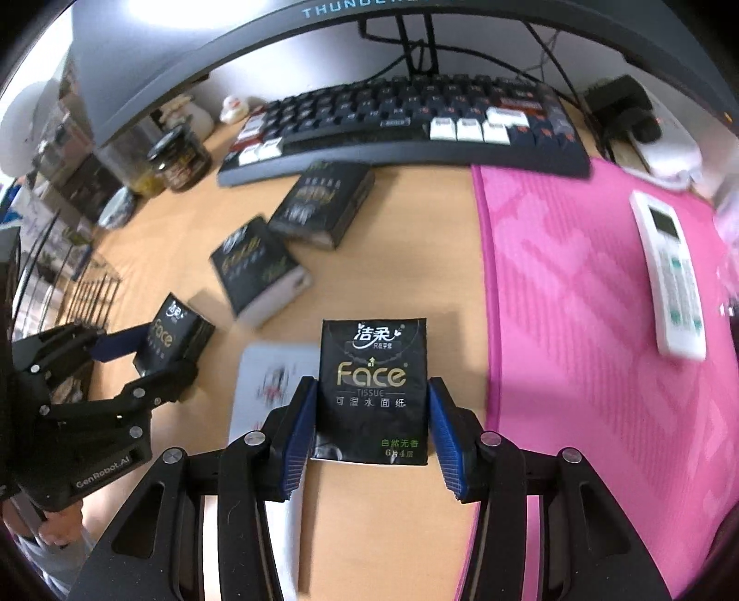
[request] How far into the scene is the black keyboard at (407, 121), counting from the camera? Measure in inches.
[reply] Around 7 in.
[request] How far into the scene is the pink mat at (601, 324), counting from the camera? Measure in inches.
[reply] Around 5 in.
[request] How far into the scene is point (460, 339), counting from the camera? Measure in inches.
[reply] Around 5 in.
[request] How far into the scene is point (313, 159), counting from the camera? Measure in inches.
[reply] Around 8 in.
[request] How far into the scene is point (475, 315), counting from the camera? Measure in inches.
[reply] Around 5 in.
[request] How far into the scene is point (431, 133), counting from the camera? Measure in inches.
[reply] Around 7 in.
